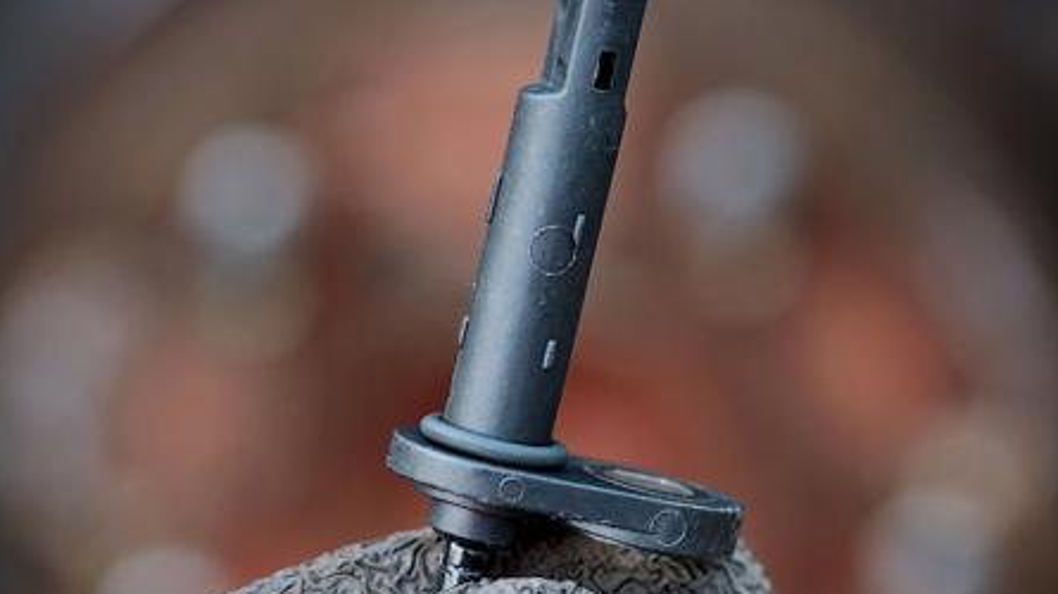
If I'm looking through this camera, how far away is the rubber grommet?
Options: 341mm | 620mm
Answer: 341mm
What's the 3D distance the rubber grommet at x=493, y=445 to the black plastic sensor at x=540, y=319?
Answer: 15mm
What depth does the camera see the black plastic sensor at?
Options: 217mm | 343mm
Answer: 343mm
From the camera, how far is the point at x=521, y=350?
Options: 97mm | 343mm | 225mm | 148mm
Answer: 343mm
